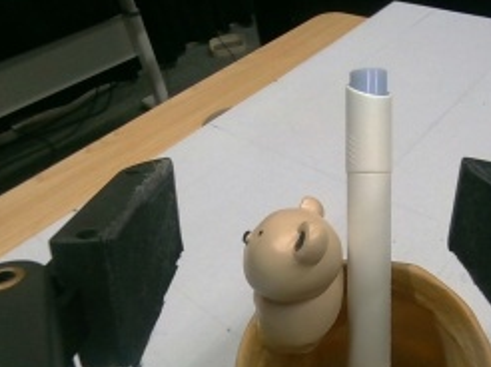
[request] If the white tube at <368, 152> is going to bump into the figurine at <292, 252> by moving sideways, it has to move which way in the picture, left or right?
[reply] Left.
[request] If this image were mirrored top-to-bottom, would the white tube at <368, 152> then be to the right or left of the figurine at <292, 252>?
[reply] Right.
